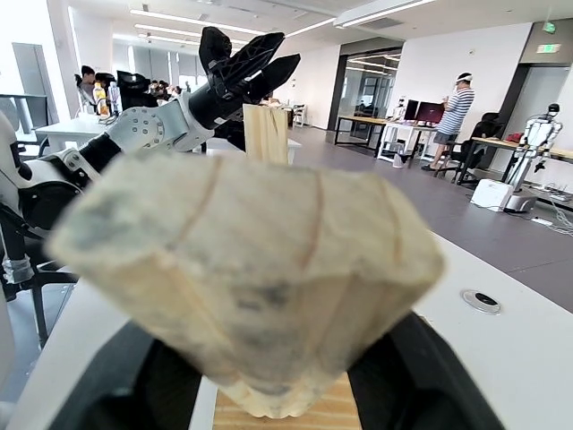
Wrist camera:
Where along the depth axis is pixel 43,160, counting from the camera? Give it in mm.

Its depth is about 318 mm.

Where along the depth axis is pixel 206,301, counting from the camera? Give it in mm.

Its depth is about 50 mm.

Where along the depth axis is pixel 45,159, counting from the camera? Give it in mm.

Its depth is about 323 mm.

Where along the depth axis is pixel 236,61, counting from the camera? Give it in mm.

Its depth is about 325 mm.

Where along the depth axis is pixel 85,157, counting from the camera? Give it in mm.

Its depth is about 334 mm.

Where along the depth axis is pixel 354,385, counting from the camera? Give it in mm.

Its depth is about 78 mm.

